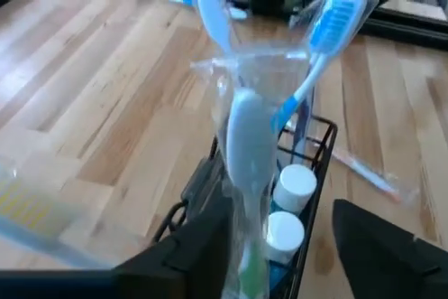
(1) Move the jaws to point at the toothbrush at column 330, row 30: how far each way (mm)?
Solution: Right by 25 millimeters, then up by 68 millimeters
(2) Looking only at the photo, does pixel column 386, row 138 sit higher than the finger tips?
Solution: Yes
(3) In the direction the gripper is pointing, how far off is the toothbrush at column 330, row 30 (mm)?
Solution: 56 millimeters
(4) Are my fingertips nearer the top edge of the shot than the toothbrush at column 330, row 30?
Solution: No
